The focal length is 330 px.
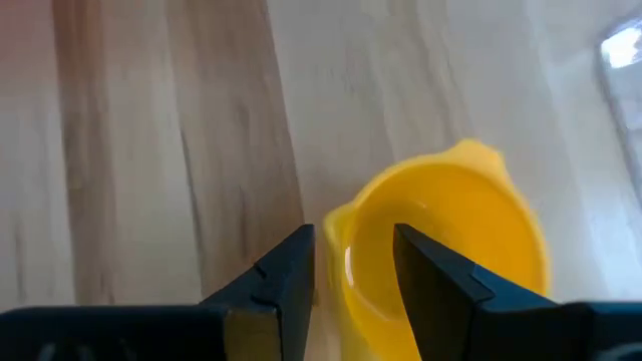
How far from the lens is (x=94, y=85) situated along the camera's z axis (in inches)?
5.15

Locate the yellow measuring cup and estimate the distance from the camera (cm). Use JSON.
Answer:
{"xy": [463, 216], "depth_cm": 12.8}

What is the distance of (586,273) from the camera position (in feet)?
0.498

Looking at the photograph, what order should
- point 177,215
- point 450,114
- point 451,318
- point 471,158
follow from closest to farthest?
1. point 451,318
2. point 471,158
3. point 177,215
4. point 450,114

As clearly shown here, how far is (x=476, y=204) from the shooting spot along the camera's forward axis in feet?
0.389

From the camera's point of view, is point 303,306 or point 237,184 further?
point 237,184

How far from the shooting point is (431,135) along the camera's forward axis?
0.495 feet

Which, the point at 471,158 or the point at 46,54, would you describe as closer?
the point at 471,158

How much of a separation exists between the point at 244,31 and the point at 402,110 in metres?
0.080

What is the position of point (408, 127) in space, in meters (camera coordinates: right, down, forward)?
(0.038, -0.025, 0.150)

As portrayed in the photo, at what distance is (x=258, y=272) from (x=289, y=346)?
16 mm

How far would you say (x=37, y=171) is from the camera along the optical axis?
0.123 meters

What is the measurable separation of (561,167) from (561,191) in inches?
0.46

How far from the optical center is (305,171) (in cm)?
13.9

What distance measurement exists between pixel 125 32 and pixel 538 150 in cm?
19.6

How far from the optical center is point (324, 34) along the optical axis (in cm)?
15.1

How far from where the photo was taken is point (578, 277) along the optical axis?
151mm

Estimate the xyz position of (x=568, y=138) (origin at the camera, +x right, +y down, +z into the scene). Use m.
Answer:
(0.121, -0.021, 0.162)
